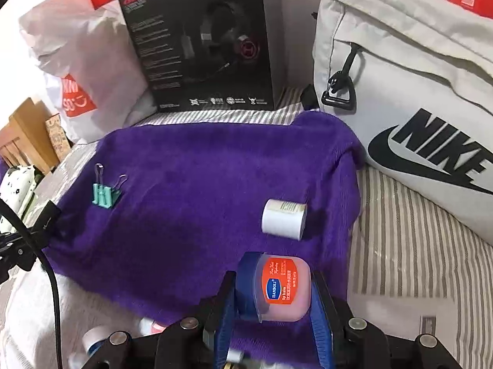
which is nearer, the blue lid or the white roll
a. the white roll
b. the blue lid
b
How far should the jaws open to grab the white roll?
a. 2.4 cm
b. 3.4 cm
b
